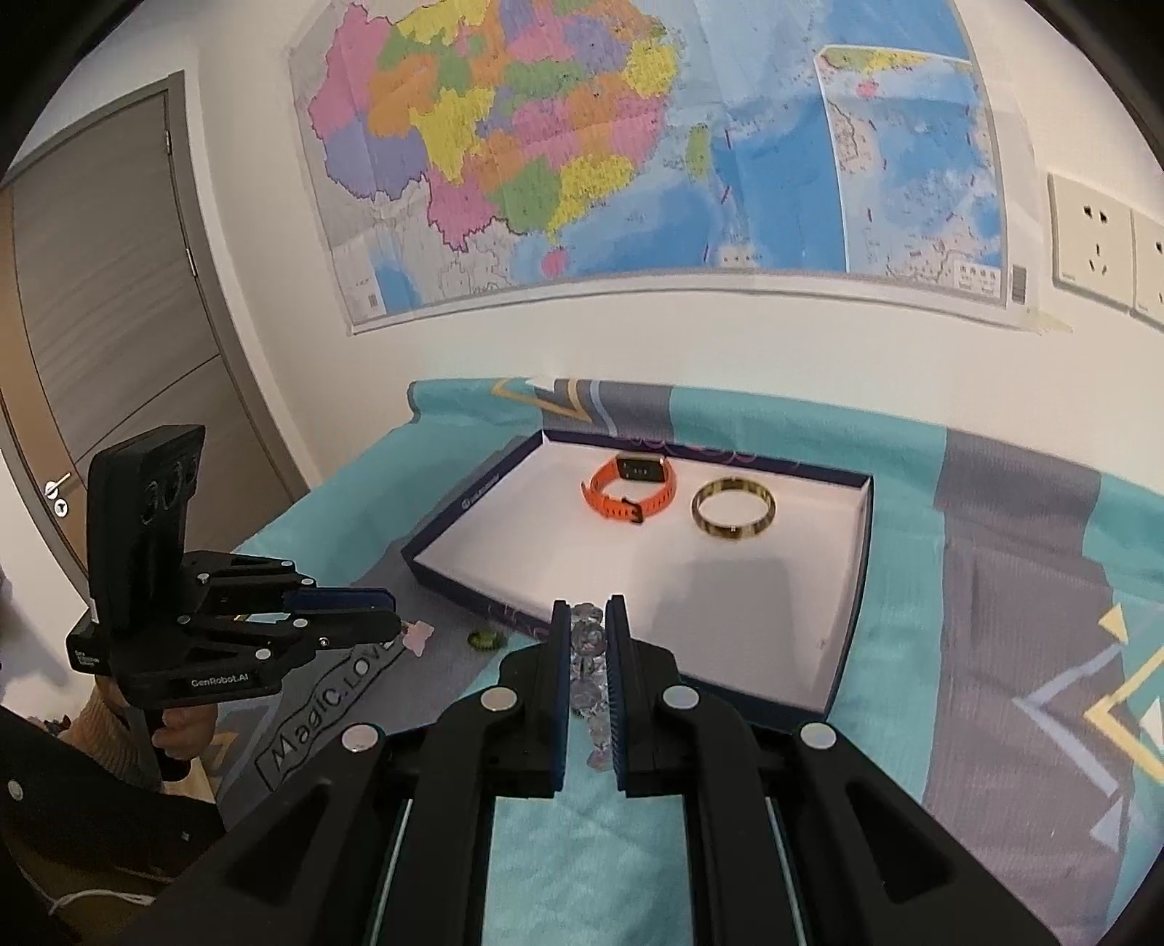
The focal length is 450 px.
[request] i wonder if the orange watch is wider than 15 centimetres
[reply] No
